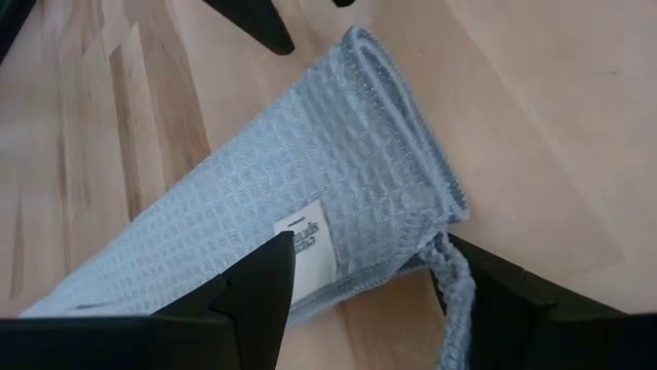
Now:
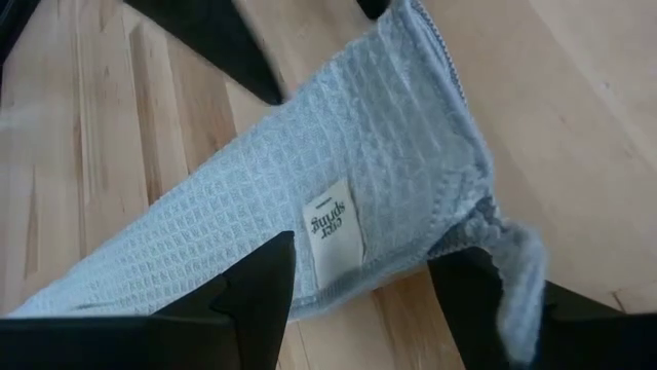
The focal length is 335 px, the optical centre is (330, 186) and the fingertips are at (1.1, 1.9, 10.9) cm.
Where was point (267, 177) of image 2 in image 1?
[238, 194]
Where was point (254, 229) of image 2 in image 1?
[228, 244]
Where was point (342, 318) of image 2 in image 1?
[310, 329]
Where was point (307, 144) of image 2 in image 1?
[274, 166]
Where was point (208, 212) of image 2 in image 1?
[184, 228]
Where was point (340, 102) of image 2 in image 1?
[302, 128]
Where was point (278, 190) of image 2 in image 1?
[248, 207]
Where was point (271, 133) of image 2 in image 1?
[240, 153]
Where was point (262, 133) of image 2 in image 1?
[231, 153]
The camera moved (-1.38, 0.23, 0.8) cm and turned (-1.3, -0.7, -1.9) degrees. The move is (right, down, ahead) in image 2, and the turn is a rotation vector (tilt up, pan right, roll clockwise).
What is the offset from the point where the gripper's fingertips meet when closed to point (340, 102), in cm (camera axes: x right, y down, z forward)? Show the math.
Same point in image 1: (302, 128)
Lens distortion: small
Corrected for the turn = (302, 128) rotated by (1.3, 0.7, 1.9) degrees = (308, 119)
Parallax in x = 308 - 340 = -32 px
Pixels from centre = 308 - 330 = -22 px
Depth = (focal length * move right - pixels from centre * move ahead) / parallax = (335 * (-1.38) - (-22) * 0.8) / (-32) = (-462.3 - (-17.6)) / (-32) = -444.7 / (-32) = 13.9 cm
Right of the camera = (x - centre x) * depth / focal length = (340 - 330) * 13.9 / 335 = 0.4 cm
Down from the camera = (y - centre y) * depth / focal length = (102 - 186) * 13.9 / 335 = -3.5 cm
From the fingertips = (right, down, depth) - fingertips = (0.4, -3.5, 13.9) - (1.1, 1.9, 10.9) = (-0.7, -5.4, 3.0) cm
Between the fingers? no
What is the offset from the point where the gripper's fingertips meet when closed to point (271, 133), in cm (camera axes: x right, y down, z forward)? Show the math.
Same point in image 1: (240, 153)
Lens distortion: small
Corrected for the turn = (240, 153) rotated by (1.3, 0.7, 1.9) degrees = (245, 143)
Parallax in x = 245 - 271 = -26 px
Pixels from centre = 245 - 330 = -85 px
Depth = (focal length * move right - pixels from centre * move ahead) / parallax = (335 * (-1.38) - (-85) * 0.8) / (-26) = (-462.3 - (-68)) / (-26) = -394.3 / (-26) = 15.2 cm
Right of the camera = (x - centre x) * depth / focal length = (271 - 330) * 15.2 / 335 = -2.7 cm
Down from the camera = (y - centre y) * depth / focal length = (133 - 186) * 15.2 / 335 = -2.4 cm
From the fingertips = (right, down, depth) - fingertips = (-2.7, -2.4, 15.2) - (1.1, 1.9, 10.9) = (-3.8, -4.3, 4.3) cm
Between the fingers? no
